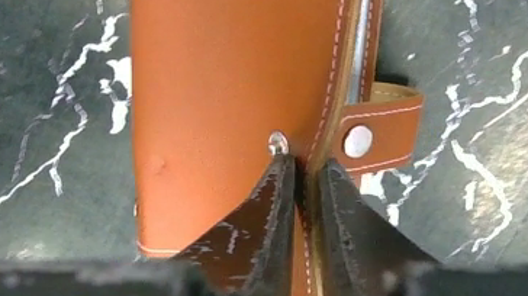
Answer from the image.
**How much reach is still needed along the approach axis to get level with the card holder at pixel column 256, row 29?
A: 1 inch B: 2 inches**
A: 1 inch

**Is the card holder at pixel column 256, row 29 to the gripper's left or to its right?
A: left B: right**
A: left

